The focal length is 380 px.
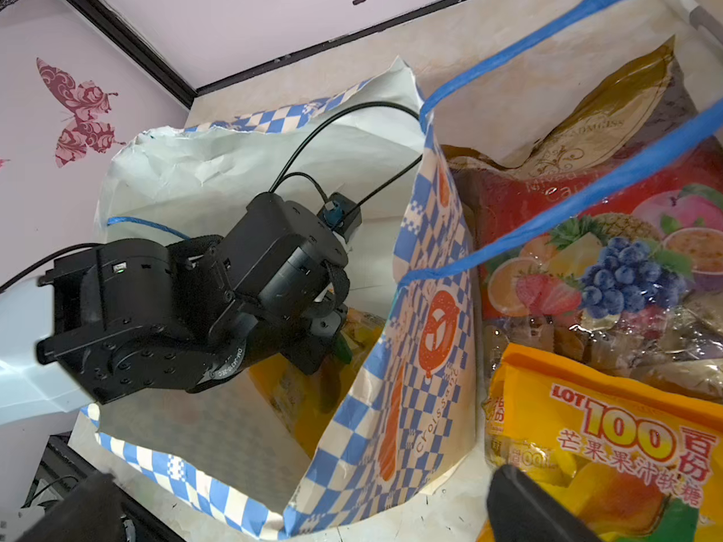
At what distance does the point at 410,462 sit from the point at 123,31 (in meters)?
0.886

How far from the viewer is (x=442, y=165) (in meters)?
0.211

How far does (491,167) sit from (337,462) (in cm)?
29.6

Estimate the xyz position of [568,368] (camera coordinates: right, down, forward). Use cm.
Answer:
(12.8, 5.8, 27.0)

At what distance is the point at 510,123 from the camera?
441mm

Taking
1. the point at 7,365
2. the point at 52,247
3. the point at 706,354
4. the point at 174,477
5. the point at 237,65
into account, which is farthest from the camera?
the point at 237,65

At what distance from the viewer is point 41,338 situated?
0.565 feet

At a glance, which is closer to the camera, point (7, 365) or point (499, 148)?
point (7, 365)

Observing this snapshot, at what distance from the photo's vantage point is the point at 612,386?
0.263 meters

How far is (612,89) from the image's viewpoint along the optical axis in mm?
358

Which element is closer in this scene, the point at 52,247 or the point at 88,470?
the point at 88,470

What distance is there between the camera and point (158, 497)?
48.1 cm

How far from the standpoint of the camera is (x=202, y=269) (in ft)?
0.798

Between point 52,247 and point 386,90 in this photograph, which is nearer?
point 386,90

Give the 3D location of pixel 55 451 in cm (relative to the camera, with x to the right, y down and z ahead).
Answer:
(-55.3, 30.7, 61.8)

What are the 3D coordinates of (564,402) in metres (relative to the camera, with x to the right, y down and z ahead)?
(0.118, 0.073, 0.252)

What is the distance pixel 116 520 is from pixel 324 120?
0.253m

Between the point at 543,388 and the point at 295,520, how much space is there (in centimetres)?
17.5

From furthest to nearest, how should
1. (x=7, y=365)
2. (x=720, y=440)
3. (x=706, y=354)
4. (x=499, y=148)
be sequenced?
(x=499, y=148) > (x=706, y=354) > (x=720, y=440) > (x=7, y=365)

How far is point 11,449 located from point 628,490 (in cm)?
85.6

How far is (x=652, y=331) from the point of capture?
292 mm

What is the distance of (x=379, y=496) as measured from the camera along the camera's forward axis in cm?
21.4

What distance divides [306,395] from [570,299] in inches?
9.33
